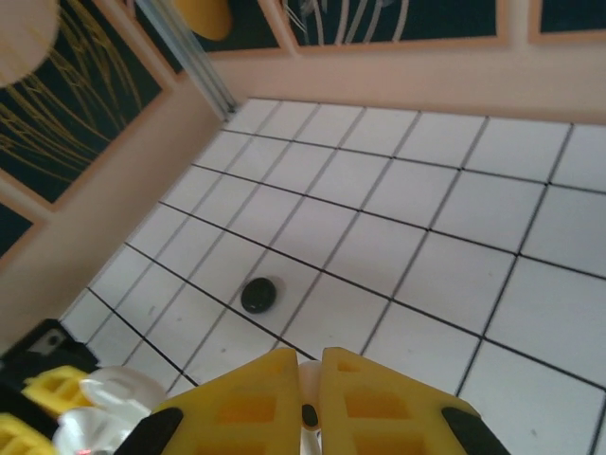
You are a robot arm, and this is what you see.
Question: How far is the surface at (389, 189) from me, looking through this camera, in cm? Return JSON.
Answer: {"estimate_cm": 51.4}

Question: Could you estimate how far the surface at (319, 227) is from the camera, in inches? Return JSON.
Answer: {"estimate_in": 20.7}

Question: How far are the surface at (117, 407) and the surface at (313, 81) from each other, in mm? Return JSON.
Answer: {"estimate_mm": 621}

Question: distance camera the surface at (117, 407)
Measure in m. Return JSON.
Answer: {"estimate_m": 0.157}

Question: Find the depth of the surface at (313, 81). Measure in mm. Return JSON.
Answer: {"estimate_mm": 666}

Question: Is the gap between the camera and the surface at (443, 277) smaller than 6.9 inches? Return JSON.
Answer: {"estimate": false}

